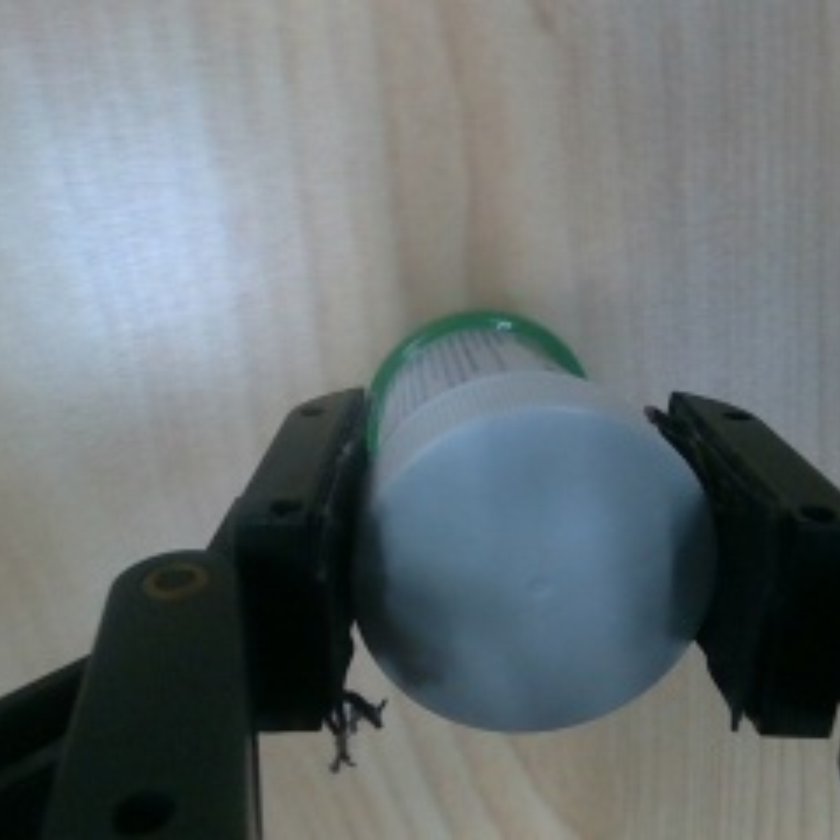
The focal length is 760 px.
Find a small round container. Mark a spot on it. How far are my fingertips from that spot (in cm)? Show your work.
Where the fingertips would meet: at (500, 463), depth ≈ 11.2 cm
Small round container: at (523, 561), depth ≈ 7.7 cm
Forward = object depth - fingertip depth = 7.7 - 11.2 = -3.5 cm
Right of the fingertips ≈ 0.0 cm
Down from the fingertips ≈ 0.8 cm
Straight-line distance = √(forward² + right² + down²) = √((-3.5)² + 0.0² + 0.8²) = 3.6 cm
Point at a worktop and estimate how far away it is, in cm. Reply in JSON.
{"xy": [50, 264], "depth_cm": 13.5}
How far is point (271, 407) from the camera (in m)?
0.146
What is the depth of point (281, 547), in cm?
7.3
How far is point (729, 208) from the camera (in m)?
0.138
